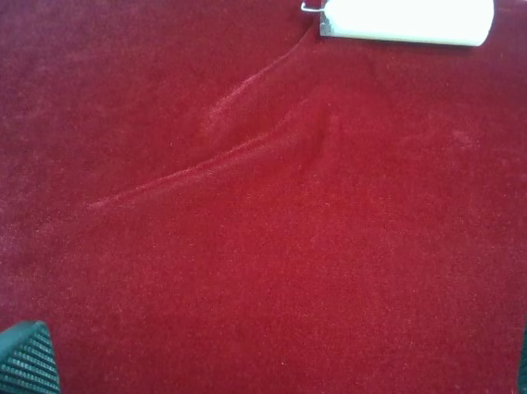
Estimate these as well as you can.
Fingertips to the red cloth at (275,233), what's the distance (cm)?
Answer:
30.1 cm
